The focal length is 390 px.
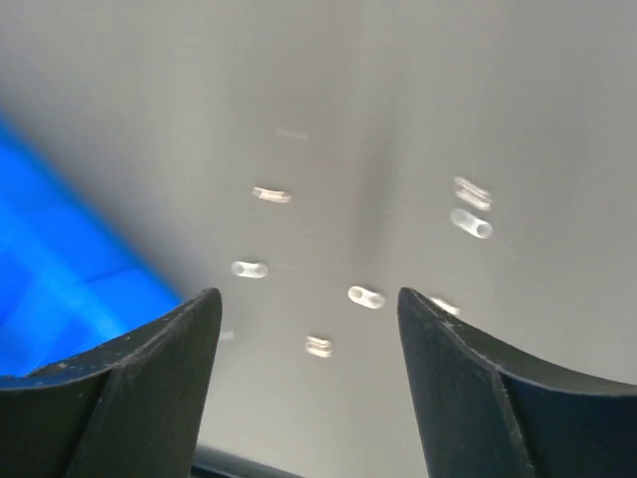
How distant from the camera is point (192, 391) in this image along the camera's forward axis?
11.0cm

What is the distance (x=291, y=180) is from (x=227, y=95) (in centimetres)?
8.5

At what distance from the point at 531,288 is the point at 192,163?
28.2cm

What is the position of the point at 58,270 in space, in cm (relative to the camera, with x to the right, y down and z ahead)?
(-19.5, 2.1, 28.9)

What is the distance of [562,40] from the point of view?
251mm

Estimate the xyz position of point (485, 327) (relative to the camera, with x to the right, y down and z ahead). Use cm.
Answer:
(12.6, 6.4, 29.3)

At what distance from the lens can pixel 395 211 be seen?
0.294 m

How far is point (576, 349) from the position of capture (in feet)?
0.919

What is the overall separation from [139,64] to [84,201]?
0.443 feet

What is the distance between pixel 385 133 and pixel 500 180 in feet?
0.287

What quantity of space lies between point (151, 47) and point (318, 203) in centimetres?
18.9

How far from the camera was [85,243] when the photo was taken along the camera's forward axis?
1.074 feet

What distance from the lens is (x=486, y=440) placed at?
7.2 cm

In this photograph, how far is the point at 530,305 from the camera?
283 mm

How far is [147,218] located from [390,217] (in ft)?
0.696

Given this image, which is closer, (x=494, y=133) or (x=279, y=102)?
(x=494, y=133)

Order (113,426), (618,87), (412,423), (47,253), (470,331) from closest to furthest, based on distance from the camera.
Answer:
(113,426) < (470,331) < (618,87) < (47,253) < (412,423)

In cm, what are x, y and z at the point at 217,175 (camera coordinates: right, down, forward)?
(-8.4, -5.5, 32.3)

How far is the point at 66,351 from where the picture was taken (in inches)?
15.20

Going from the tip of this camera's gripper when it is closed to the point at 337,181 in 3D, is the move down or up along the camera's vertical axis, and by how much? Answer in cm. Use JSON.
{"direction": "up", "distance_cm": 6.7}

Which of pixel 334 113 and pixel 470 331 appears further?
pixel 334 113

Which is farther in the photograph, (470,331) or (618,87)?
(618,87)

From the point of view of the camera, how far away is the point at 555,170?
26.4cm

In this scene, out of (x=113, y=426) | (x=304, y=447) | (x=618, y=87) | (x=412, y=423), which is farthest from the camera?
(x=304, y=447)

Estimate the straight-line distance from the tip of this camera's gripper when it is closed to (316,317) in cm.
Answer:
17.9

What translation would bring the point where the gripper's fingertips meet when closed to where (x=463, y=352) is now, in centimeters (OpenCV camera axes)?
(3.6, 0.4, -6.3)

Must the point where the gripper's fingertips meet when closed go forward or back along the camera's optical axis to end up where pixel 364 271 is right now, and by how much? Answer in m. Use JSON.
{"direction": "forward", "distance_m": 0.158}
